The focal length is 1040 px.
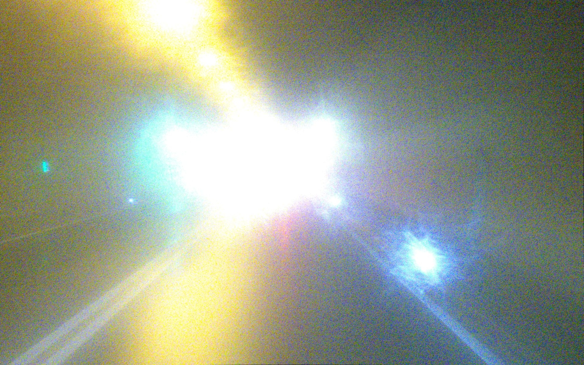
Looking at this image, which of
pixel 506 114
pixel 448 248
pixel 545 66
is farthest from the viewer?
pixel 448 248

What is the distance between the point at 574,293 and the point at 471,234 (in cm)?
670

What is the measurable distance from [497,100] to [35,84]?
1560cm

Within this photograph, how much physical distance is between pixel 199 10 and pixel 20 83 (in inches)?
262

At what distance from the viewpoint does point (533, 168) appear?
14.3 m

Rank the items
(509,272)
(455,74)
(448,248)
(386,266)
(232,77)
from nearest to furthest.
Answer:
(509,272), (386,266), (448,248), (455,74), (232,77)

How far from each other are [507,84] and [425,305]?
488 cm

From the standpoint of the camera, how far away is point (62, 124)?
3256 centimetres

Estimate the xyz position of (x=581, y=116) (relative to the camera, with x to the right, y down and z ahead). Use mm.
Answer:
(3337, -704, 11949)

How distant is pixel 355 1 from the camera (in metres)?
21.5

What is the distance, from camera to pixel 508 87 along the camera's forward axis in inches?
615

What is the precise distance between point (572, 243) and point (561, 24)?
250 centimetres

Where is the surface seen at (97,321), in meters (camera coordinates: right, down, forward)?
(-1.95, 1.44, 10.56)

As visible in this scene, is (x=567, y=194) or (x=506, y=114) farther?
(x=506, y=114)

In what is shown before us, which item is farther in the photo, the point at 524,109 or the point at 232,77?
the point at 232,77

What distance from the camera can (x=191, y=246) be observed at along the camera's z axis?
67.2 ft

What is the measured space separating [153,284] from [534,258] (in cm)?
500

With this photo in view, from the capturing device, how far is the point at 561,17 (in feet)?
40.6

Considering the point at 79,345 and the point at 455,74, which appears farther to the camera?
the point at 455,74

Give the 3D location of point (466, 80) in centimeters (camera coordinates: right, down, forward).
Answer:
(320, -178, 1895)

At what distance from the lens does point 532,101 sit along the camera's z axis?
47.1 ft

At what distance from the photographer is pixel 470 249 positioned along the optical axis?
60.1 ft

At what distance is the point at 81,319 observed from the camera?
10.00 meters
